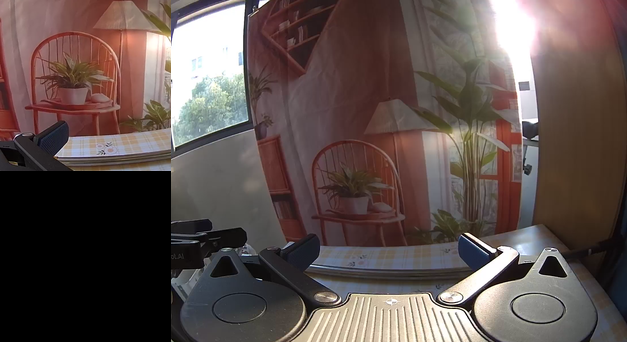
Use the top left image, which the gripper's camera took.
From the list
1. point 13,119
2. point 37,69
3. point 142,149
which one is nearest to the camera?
point 142,149

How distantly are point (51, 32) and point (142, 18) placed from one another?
39.2cm

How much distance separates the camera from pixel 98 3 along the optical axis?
744 mm

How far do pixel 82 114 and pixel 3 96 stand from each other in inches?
16.32

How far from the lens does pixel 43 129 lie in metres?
0.990

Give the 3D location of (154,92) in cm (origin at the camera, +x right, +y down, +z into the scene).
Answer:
(32.1, 3.4, 86.7)

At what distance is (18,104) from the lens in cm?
94.5

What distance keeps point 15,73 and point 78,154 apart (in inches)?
20.56

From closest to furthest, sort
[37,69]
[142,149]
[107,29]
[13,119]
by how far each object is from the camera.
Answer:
[142,149], [107,29], [37,69], [13,119]

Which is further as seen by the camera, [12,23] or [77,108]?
[77,108]

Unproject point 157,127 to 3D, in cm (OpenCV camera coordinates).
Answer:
(35.9, 21.6, 92.7)

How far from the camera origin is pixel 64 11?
0.768 m

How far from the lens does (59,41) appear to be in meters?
0.819

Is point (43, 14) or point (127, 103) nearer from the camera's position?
point (43, 14)

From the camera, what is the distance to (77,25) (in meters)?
0.787

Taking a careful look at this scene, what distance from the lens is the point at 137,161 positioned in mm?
488

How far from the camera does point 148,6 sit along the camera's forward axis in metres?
0.726

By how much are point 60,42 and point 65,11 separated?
13.5 cm

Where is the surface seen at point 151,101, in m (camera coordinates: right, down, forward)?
(0.312, 0.078, 0.886)

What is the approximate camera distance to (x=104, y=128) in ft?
3.126

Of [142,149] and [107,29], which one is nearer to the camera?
[142,149]

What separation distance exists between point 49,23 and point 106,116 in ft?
1.657

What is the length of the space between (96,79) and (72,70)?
0.113 m
